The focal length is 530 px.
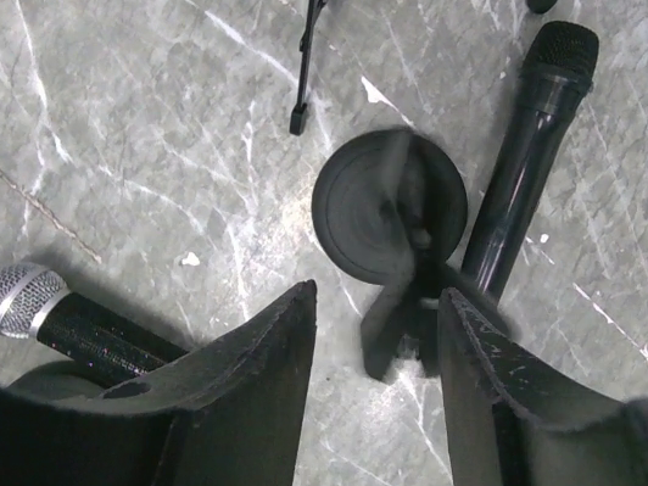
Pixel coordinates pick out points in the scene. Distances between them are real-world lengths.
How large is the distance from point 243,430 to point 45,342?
350 mm

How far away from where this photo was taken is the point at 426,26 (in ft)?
1.153

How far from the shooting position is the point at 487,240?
345 millimetres

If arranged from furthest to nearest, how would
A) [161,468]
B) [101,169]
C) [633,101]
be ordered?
[101,169] → [633,101] → [161,468]

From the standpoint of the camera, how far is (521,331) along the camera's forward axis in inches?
15.19

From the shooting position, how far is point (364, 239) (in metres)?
0.367

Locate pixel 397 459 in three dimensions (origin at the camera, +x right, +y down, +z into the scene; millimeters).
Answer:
(59, 172, 415)

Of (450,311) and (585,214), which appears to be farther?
(585,214)

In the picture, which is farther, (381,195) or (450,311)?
(381,195)

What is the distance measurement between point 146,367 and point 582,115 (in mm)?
352

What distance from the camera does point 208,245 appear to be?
396 millimetres

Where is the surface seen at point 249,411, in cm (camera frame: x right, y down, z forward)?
(-1.1, 2.6, 8.4)

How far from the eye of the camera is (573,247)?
0.370m

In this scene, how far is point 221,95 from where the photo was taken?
0.375 metres

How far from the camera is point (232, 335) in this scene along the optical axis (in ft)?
0.351

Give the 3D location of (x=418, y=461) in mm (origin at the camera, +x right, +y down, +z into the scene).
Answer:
(76, 173, 414)

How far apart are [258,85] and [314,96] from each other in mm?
39

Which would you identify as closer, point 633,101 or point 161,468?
point 161,468

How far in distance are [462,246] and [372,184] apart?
0.083m

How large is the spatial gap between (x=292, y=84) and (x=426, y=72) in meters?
0.093

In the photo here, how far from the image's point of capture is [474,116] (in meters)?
0.359

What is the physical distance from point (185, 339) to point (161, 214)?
94mm

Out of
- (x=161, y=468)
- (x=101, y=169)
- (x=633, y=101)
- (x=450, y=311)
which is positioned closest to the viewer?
(x=161, y=468)
